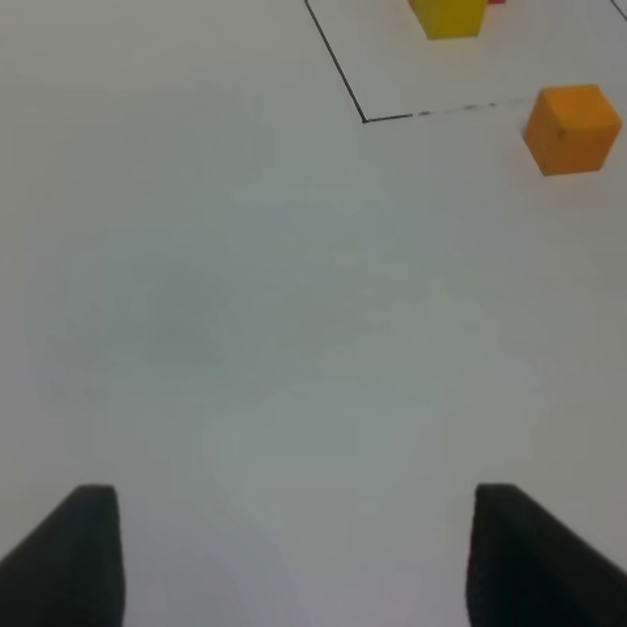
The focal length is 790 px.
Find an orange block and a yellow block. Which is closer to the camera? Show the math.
Orange block: pixel (575, 124), depth ≈ 50.0 cm
Yellow block: pixel (452, 22), depth ≈ 60.8 cm
Depths: 50.0 < 60.8
Answer: orange block
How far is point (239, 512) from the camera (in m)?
0.372
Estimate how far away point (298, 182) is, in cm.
51.2
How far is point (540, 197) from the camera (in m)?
0.515
